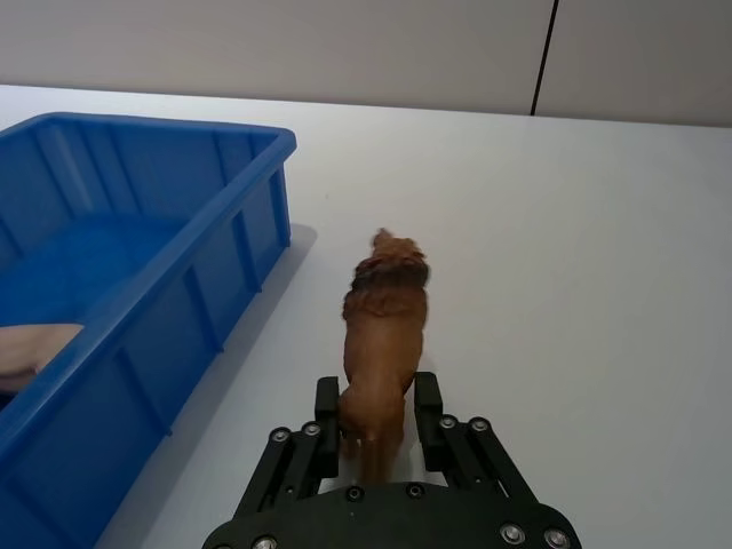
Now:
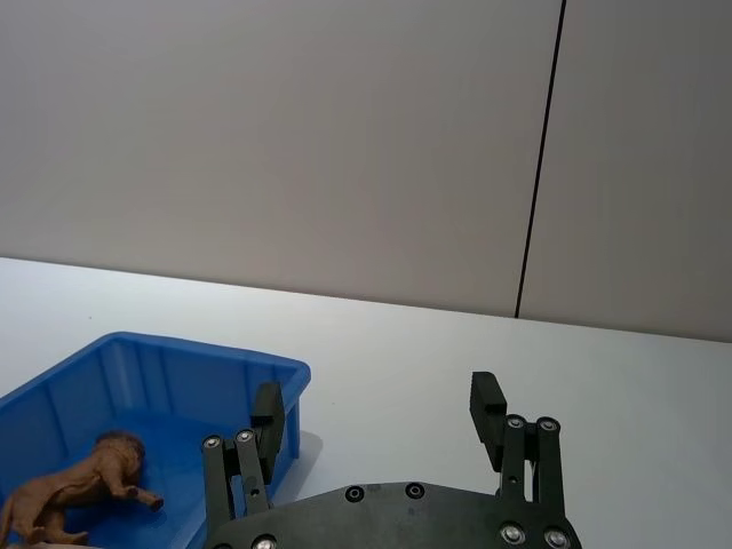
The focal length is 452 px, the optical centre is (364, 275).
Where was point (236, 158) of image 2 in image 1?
out of view
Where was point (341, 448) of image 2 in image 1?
[338, 238]
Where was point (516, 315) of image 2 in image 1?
[531, 114]
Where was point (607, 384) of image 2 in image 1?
[637, 173]
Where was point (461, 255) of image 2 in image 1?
[471, 39]
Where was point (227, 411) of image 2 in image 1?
[201, 202]
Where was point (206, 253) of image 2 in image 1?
[166, 58]
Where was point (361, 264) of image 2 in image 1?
[352, 60]
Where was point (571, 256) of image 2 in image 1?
[604, 32]
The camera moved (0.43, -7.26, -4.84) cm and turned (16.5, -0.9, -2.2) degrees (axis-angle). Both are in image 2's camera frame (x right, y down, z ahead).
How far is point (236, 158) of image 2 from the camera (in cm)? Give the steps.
Same point in image 1: out of view, so can't triangulate
Depth by eye ≈ 56.4 cm
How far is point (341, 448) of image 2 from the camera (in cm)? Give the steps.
Same point in image 1: (338, 238)
Lens distortion: small
Without the rotation = (338, 238) rotated by (-16.5, 0.9, 2.2) degrees = (344, 369)
Shift in y = 369 - 448 = -79 px
Pixels from centre = 369 - 275 = 94 px
Depth = (focal length · move down - pixels from centre · move ahead) / shift = (452 · (-7.26) - 94 · (-4.84)) / (-79) = (-3281.52 - (-454.96)) / (-79) = -2826.56 / (-79) = 35.8 cm
